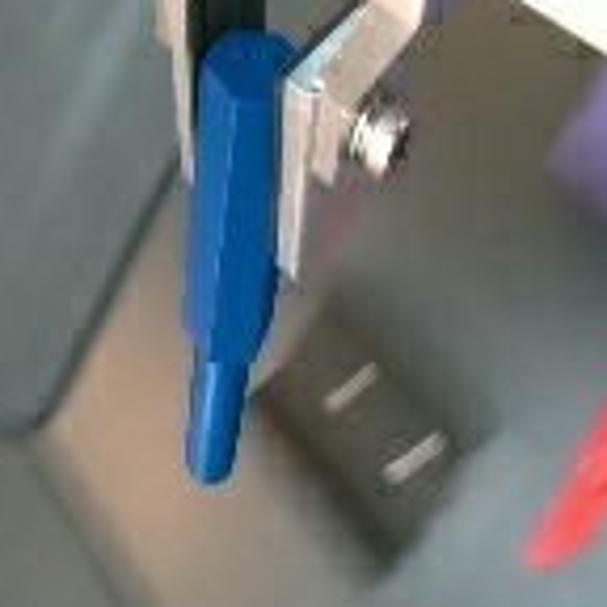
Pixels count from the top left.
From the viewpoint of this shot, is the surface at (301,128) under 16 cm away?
Yes
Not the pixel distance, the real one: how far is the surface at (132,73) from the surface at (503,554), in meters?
0.342 m
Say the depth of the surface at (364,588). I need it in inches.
16.2 in
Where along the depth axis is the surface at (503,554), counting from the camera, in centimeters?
38.3 cm
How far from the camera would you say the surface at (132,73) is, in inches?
18.5 in
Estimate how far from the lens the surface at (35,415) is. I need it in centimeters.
51.8 cm
